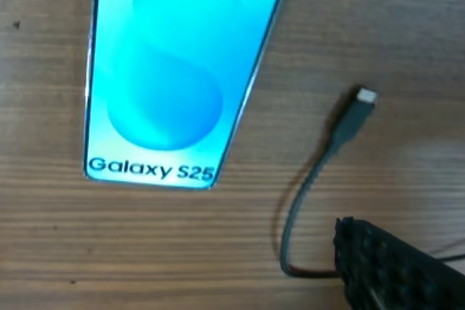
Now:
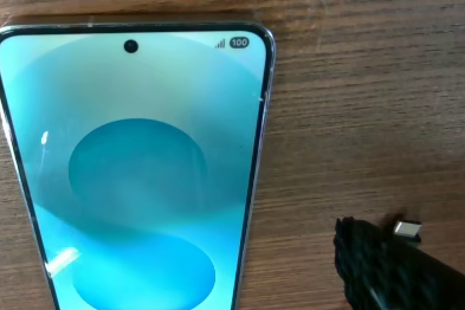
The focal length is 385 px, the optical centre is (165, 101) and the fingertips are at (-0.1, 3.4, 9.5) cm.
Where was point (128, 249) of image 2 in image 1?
[162, 75]
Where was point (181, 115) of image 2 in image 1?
out of view
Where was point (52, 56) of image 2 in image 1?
out of view
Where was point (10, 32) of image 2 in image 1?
out of view
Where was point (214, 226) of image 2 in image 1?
[232, 63]
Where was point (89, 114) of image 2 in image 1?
out of view
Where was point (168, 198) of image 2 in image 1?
[206, 30]
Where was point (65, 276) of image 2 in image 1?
[102, 96]
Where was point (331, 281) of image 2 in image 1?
[301, 141]
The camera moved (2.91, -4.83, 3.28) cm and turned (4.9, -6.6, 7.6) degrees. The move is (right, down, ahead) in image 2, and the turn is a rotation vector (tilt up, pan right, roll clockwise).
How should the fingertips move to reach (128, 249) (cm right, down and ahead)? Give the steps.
Same point in image 1: (162, 75)
Lens distortion: small
Without the rotation = (162, 75) rotated by (-4.9, 6.6, -7.6) degrees = (205, 106)
Parallax in y = 106 - 249 = -143 px
Pixels from centre = 106 - 101 = 5 px
Depth = (focal length × move down - pixels from centre × move ahead) / parallax = (385 × (-4.83) - 5 × 3.28) / (-143) = (-1859.55 - 16.4) / (-143) = -1875.95 / (-143) = 13.1 cm
Right of the camera = (x - centre x) × depth / focal length = (128 - 165) × 13.1 / 385 = -1.3 cm
Down from the camera = (y - centre y) × depth / focal length = (249 - 101) × 13.1 / 385 = 5.0 cm
Offset = (right, down, depth) - fingertips = (-1.3, 5.0, 13.1) - (-0.1, 3.4, 9.5) = (-1.2, 1.6, 3.6) cm
Would closing now pinch that exact spot? no
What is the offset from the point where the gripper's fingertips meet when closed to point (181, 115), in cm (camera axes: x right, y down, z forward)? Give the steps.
Same point in image 1: out of view, so can't triangulate
Estimated depth ≈ 10.4 cm
Right of the camera = (x - centre x) × depth / focal length = (181 - 165) × 10.4 / 385 = 0.4 cm
Down from the camera = (y - centre y) × depth / focal length = (115 - 101) × 10.4 / 385 = 0.4 cm
Offset = (right, down, depth) - fingertips = (0.4, 0.4, 10.4) - (-0.1, 3.4, 9.5) = (0.5, -3.0, 0.9) cm
Would closing now pinch that exact spot? no
